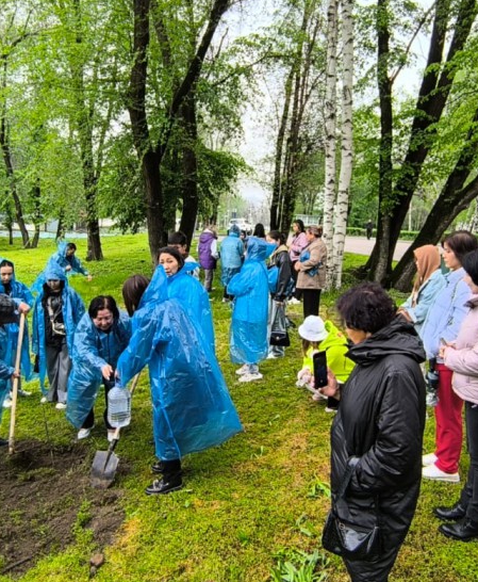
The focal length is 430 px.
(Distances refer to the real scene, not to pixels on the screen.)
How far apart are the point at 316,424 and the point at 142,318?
7.87 feet

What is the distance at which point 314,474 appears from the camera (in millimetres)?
3758

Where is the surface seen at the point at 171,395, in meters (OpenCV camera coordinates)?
(-0.52, 0.81, 3.38)

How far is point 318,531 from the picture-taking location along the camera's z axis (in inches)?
122

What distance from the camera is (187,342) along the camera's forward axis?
3.37 metres

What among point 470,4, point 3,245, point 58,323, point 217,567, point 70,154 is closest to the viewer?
point 217,567

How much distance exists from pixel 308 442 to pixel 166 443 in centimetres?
154

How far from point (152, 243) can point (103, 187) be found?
2.19 meters

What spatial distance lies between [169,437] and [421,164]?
31.0ft

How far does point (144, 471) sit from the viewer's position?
3.90 m

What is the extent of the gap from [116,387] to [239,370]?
2703mm

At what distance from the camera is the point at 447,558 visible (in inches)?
111

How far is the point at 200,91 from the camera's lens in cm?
1012

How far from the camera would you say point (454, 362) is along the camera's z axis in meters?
2.62

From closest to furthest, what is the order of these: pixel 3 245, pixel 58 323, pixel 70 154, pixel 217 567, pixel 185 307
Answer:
1. pixel 217 567
2. pixel 185 307
3. pixel 58 323
4. pixel 70 154
5. pixel 3 245

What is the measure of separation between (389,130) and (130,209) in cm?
739

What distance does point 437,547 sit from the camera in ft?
9.53

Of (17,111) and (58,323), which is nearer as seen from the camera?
(58,323)

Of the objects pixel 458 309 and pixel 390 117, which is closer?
pixel 458 309

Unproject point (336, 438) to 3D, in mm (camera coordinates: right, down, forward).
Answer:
(438, 655, 1942)

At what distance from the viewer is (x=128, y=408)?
3.91 m

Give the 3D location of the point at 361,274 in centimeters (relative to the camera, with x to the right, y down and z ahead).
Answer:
(362, -50, 1255)
